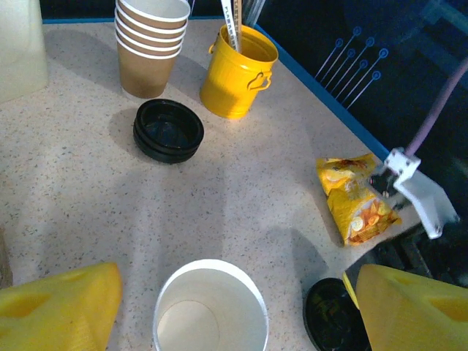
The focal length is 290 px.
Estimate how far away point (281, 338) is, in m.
0.30
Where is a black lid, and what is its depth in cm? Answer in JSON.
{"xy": [333, 323], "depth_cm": 31.2}
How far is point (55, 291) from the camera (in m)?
0.07
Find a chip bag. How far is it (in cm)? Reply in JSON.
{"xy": [361, 216], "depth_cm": 40.3}
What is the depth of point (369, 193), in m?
0.41
